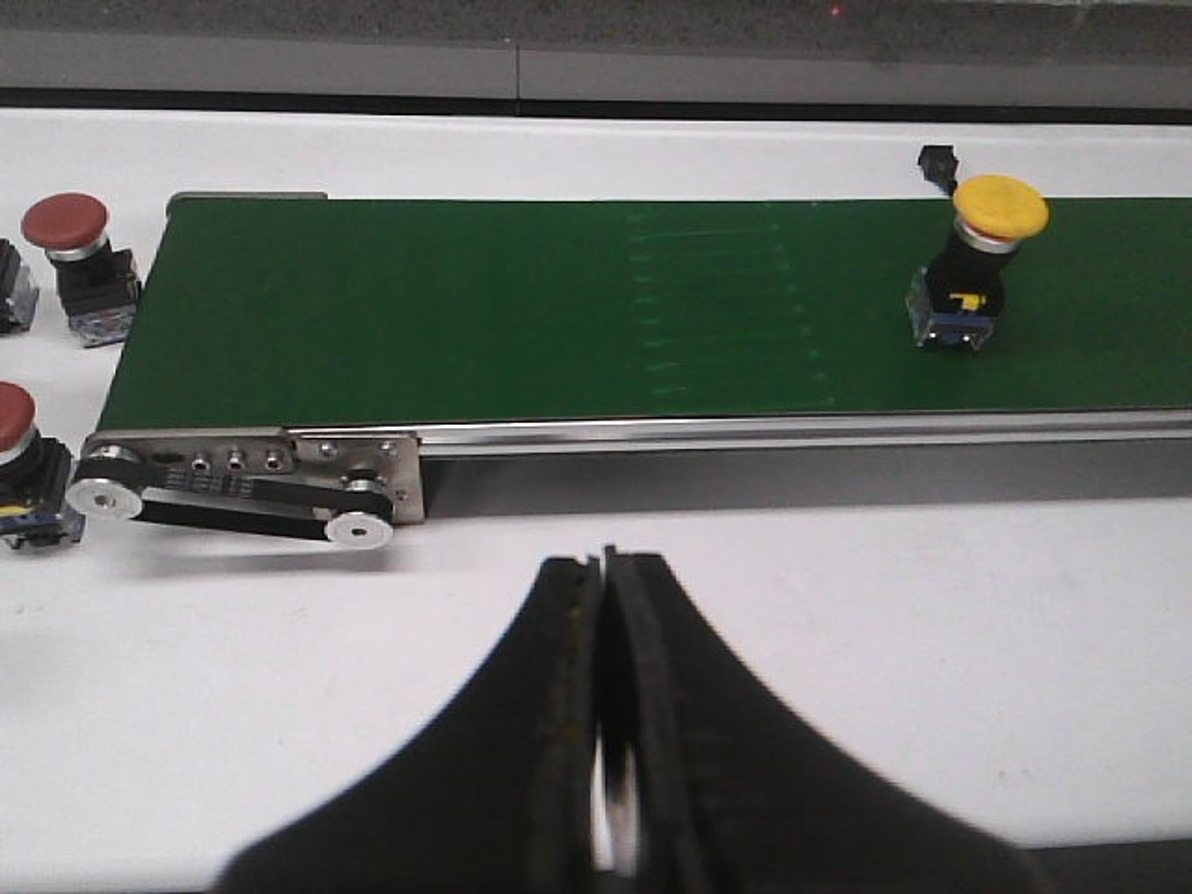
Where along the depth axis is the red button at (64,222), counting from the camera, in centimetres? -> ~44.0 centimetres
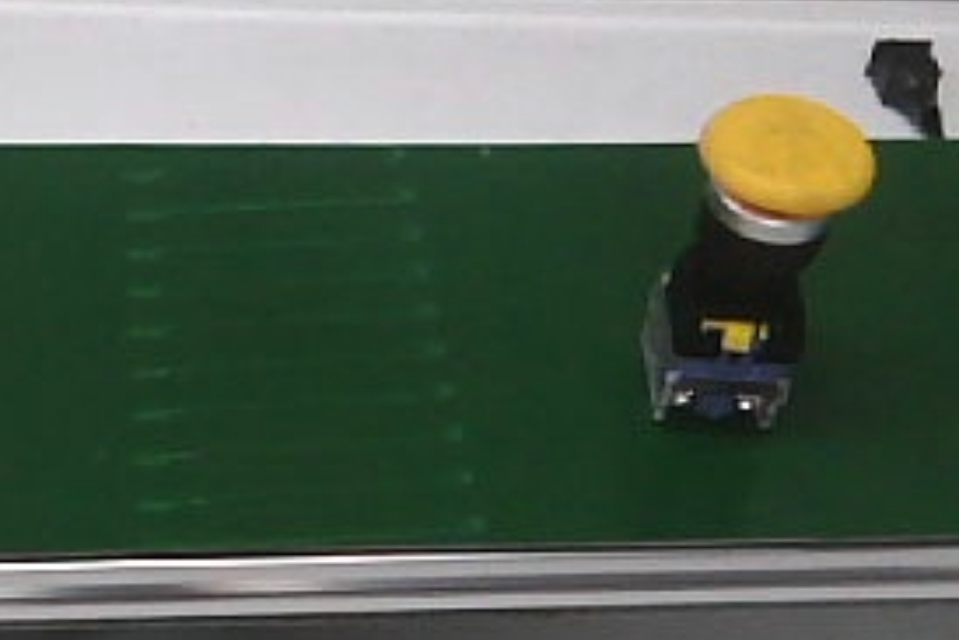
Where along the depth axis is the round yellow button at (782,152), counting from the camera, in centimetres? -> ~37.7 centimetres
